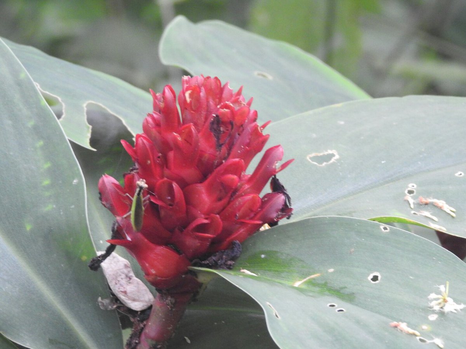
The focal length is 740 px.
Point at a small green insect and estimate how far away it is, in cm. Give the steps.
Location: (138, 205)
Edges: (135, 230), (141, 179)
Size in pixels = √((141 - 135)² + (230 - 179)²) = 51 px
Physical size ≈ 2.1 cm
Depth = focal length × physical size / size in pixels = 740 × 2.1 / 51 = 30.5 cm
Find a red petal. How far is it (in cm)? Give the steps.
Location: (113, 196)
Edges: (101, 176), (124, 214)
Size in pixels = √((124 - 101)² + (214 - 176)²) = 44 px
Physical size ≈ 1.9 cm
Depth = focal length × physical size / size in pixels = 740 × 1.9 / 44 = 32.0 cm
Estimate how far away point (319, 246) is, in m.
0.319
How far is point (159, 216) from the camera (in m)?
0.321
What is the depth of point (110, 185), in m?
0.321
